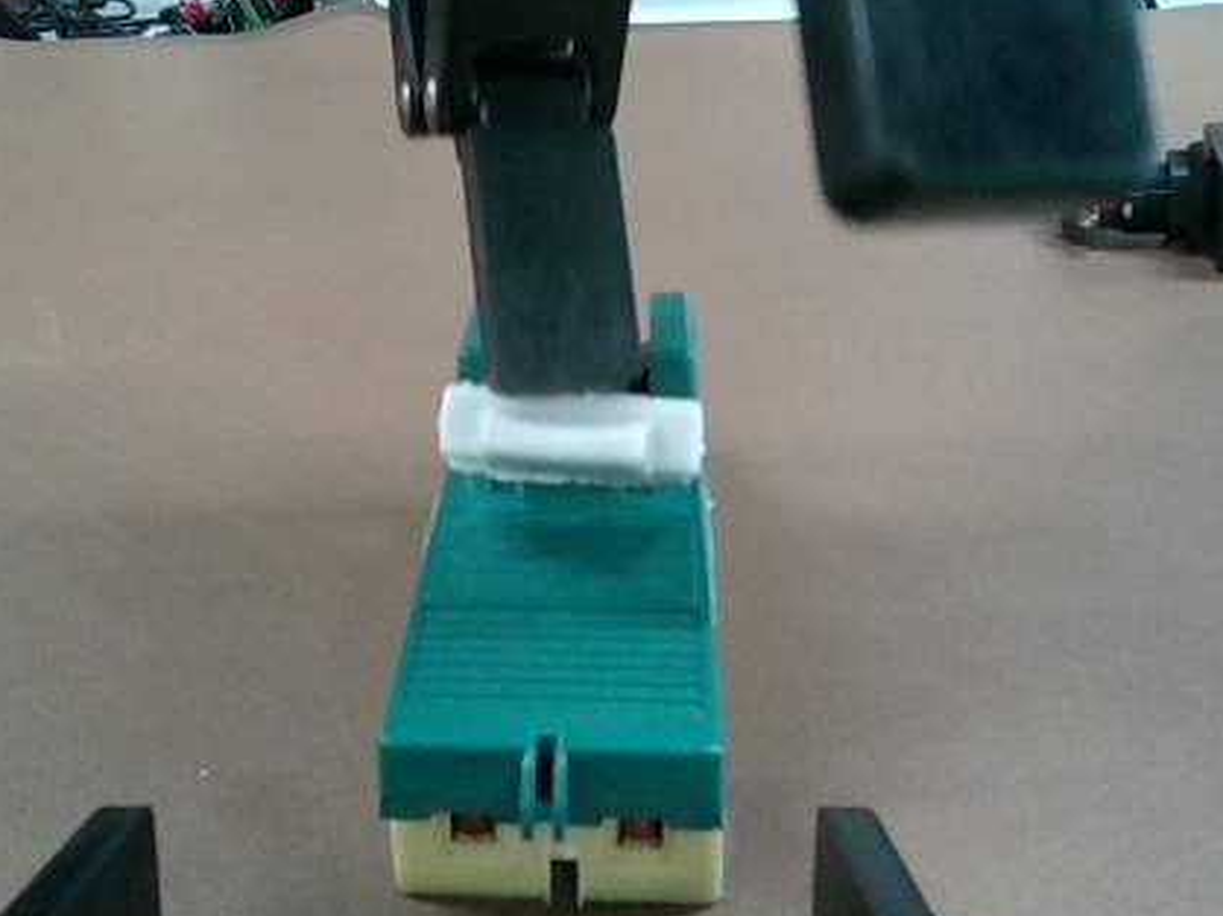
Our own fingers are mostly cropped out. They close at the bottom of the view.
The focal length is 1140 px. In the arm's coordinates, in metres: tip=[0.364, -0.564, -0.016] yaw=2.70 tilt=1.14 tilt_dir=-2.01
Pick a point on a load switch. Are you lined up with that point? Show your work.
Load switch: at (560, 680)
Where the gripper would land, going straight down: (485, 874)
Error right in the picture ≈ 0.011 m
Error up in the picture ≈ 0.002 m
Picture right, in the arm's axes = (cos(yaw), sin(yaw)) = (cos(2.70), sin(2.70)) = (-0.904, 0.427)
Picture up, in the arm's axes = (-sin(yaw), cos(yaw)) = (-0.427, -0.904)
Move = error right × picture right + error up × picture up = 0.011 × (-0.904, 0.427) + 0.002 × (-0.427, -0.904) = (-0.011, 0.003) m
New position = tip + move = (0.364, -0.564) + (-0.011, 0.003) = (0.353, -0.561) m
Distance to move = √((-0.011)² + 0.003²) = 0.011 m
Lined up (within 0.02 m)? 0.011 < 0.02, so yes
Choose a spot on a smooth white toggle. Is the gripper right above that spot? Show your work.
Smooth white toggle: at (572, 434)
Where the gripper would land, going straight down: (485, 874)
Error right in the picture ≈ 0.015 m
Error up in the picture ≈ 0.039 m
Picture right, in the arm's axes = (cos(yaw), sin(yaw)) = (cos(2.70), sin(2.70)) = (-0.904, 0.427)
Picture up, in the arm's axes = (-sin(yaw), cos(yaw)) = (-0.427, -0.904)
Move = error right × picture right + error up × picture up = 0.015 × (-0.904, 0.427) + 0.039 × (-0.427, -0.904) = (-0.030, -0.029) m
New position = tip + move = (0.364, -0.564) + (-0.030, -0.029) = (0.334, -0.593) m
Distance to move = √((-0.030)² + (-0.029)²) = 0.042 m
Lined up (within 0.02 m)? 0.042 ≥ 0.02, so no
